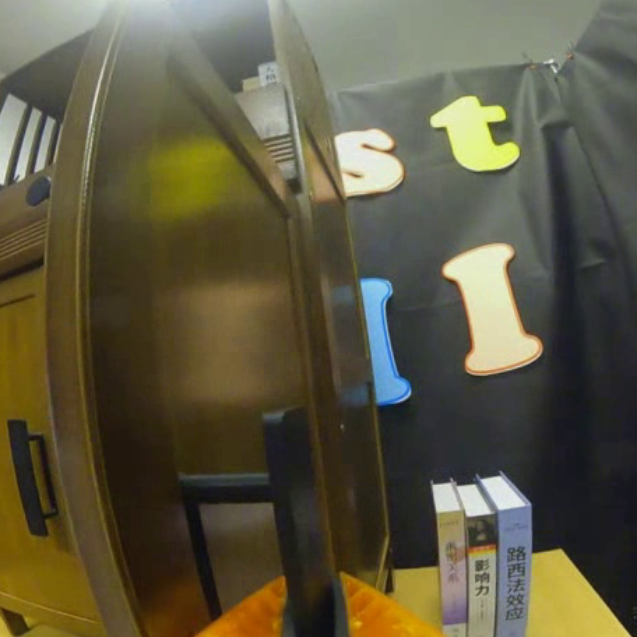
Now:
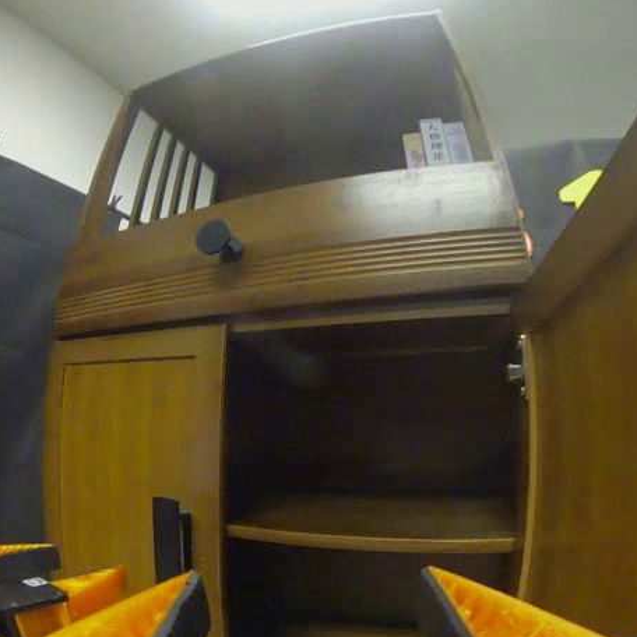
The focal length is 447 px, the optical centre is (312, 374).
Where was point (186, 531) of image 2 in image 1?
[39, 447]
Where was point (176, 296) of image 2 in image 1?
[20, 245]
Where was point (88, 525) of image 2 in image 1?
out of view
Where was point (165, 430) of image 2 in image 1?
[19, 362]
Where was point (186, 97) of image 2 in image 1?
[48, 75]
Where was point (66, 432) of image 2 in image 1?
out of view
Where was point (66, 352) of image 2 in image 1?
out of view
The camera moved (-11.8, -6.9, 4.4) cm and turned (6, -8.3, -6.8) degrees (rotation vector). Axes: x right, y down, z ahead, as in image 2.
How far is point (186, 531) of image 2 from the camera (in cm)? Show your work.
Same point in image 1: (39, 447)
Lens distortion: too large to triangulate
Depth ≈ 40.5 cm
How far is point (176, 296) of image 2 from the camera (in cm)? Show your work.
Same point in image 1: (20, 245)
Lens distortion: too large to triangulate
Depth ≈ 45.2 cm
